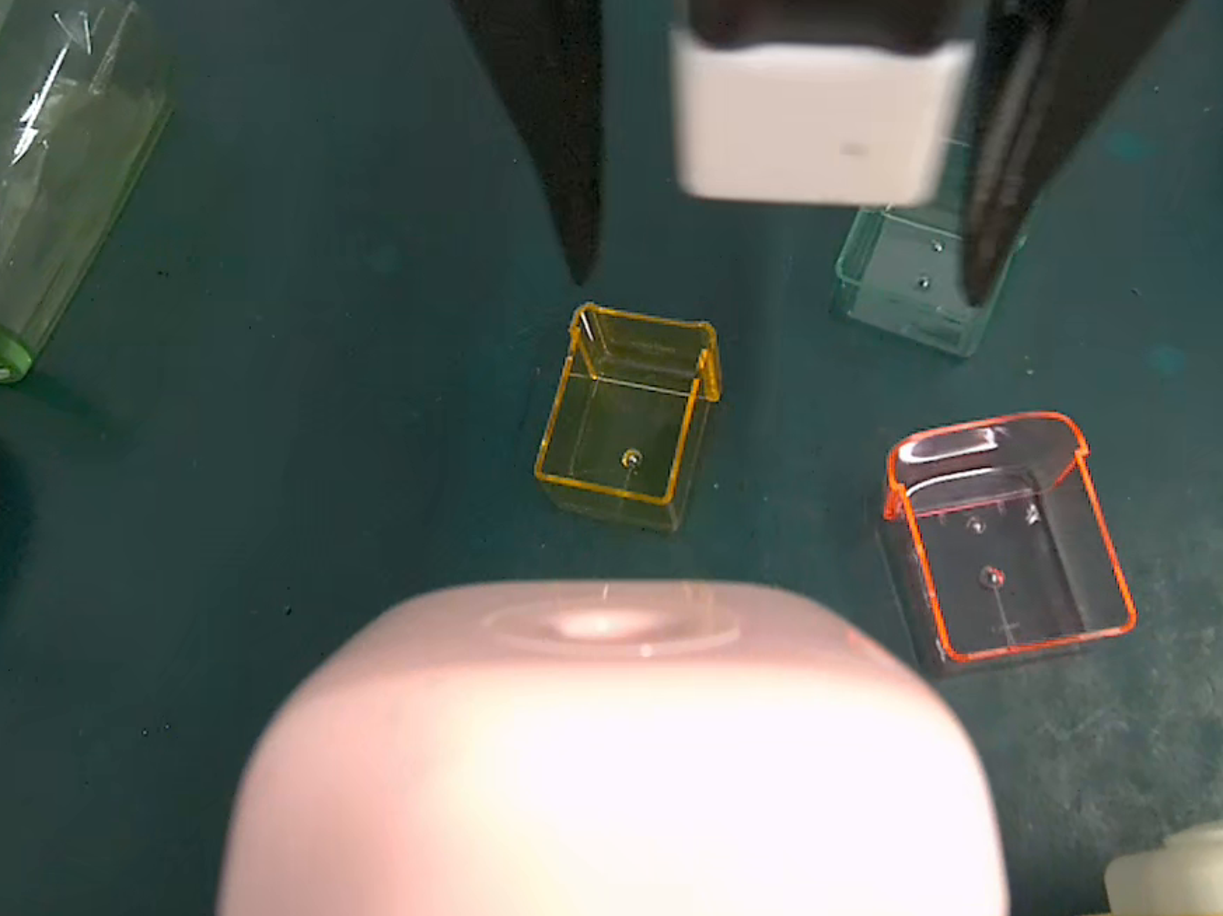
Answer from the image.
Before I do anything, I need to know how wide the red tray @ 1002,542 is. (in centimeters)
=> 6.6 cm
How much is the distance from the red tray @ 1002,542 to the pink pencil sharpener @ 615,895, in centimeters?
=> 25.1 cm
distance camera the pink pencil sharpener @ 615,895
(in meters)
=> 0.064 m
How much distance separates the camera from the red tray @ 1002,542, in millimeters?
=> 288 mm
